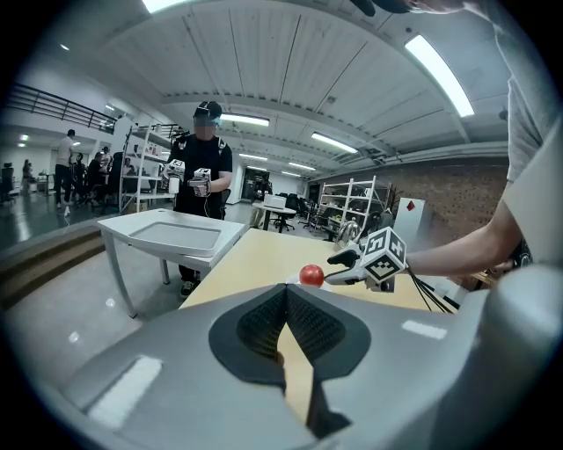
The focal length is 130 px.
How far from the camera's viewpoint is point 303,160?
5.047 meters

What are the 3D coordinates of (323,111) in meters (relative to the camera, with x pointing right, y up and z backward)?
(0.791, 2.144, -2.103)

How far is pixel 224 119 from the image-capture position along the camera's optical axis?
115.68 inches

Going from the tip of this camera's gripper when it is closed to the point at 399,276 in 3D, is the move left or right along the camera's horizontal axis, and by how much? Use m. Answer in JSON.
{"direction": "right", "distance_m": 0.634}

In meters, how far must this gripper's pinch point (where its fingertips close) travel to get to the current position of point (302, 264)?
0.482

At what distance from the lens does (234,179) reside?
5493 mm

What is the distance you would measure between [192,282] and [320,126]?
370.7 cm

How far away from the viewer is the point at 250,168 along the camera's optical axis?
18.275ft

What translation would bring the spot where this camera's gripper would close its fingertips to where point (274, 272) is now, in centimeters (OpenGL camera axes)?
(-4.1, -14.0, -36.5)

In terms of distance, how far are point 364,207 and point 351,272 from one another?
3930 mm

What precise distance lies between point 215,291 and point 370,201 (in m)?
3.519

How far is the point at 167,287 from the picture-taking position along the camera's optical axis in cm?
97.3

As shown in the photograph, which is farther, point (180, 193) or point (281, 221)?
point (281, 221)

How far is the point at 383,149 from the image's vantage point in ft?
8.237

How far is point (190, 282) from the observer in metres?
1.057

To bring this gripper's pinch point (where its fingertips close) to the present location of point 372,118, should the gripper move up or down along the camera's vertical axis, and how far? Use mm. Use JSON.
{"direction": "up", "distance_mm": 1986}

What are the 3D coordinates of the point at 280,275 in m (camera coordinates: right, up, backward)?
(-0.010, -0.201, -0.461)

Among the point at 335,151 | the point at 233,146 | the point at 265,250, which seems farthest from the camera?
the point at 233,146

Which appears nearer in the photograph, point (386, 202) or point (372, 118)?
point (372, 118)

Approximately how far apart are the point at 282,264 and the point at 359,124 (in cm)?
316.9

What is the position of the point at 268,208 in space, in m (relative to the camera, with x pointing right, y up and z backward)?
(-0.272, 0.227, -2.539)

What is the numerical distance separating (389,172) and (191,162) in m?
4.216

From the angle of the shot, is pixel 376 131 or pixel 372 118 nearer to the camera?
pixel 372 118

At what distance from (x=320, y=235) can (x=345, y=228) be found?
3419 millimetres

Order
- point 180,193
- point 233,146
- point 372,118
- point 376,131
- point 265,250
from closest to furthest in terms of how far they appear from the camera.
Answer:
point 265,250
point 180,193
point 372,118
point 376,131
point 233,146

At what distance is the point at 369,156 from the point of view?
3.075m

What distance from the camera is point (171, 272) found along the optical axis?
1180mm
